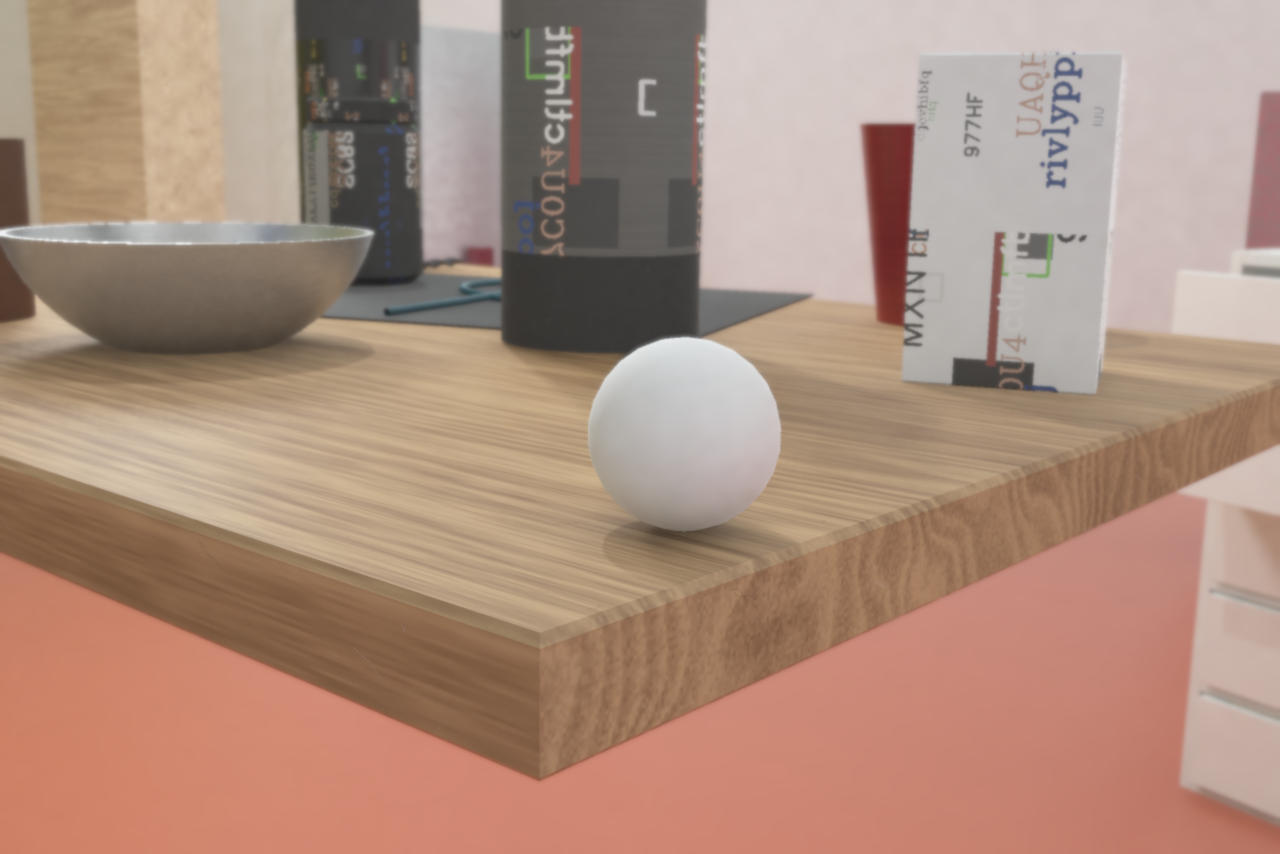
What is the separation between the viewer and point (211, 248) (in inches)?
20.72

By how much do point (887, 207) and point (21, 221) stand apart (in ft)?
1.367

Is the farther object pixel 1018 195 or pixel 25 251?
pixel 25 251

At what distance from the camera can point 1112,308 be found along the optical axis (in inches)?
159.43

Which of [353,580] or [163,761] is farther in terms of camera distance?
[163,761]

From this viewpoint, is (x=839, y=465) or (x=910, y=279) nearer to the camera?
(x=839, y=465)

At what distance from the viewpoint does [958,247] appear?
51.6cm

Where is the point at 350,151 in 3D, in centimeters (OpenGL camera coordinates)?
(-16.9, 16.1, -82.0)

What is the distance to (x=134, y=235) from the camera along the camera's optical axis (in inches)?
25.52

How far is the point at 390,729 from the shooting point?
1.841 meters

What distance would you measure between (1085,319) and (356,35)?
612mm

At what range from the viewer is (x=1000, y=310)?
515 mm

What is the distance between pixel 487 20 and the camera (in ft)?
13.690

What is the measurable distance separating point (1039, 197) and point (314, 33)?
0.611 metres

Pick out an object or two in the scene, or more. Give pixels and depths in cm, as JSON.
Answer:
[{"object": "box", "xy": [1012, 219], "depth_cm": 50.8}, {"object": "ball", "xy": [684, 434], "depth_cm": 29.5}]

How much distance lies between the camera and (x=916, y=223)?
20.46 inches

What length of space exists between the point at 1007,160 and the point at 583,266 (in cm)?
17.4

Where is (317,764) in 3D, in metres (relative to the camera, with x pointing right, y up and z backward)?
(-0.398, -0.417, -1.733)
